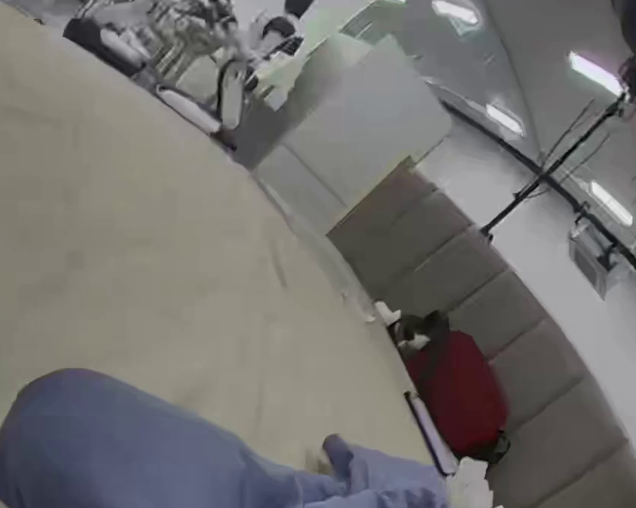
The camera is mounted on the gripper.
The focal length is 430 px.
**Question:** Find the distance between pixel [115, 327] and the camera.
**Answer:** About 190 millimeters from the camera.

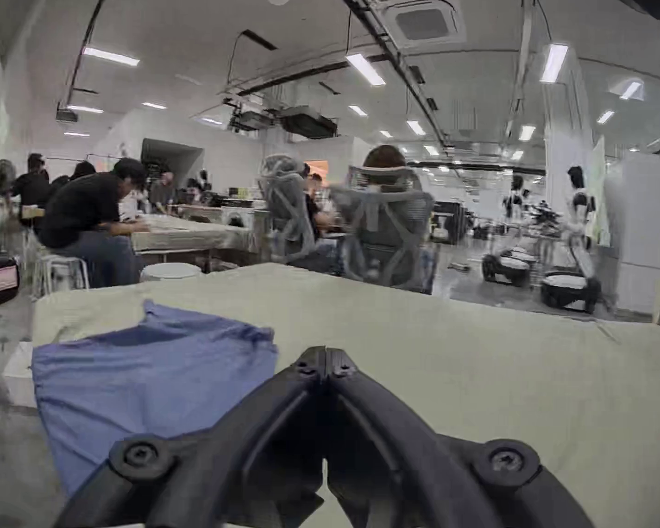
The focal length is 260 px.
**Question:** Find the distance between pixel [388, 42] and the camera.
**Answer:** About 3393 millimeters from the camera.

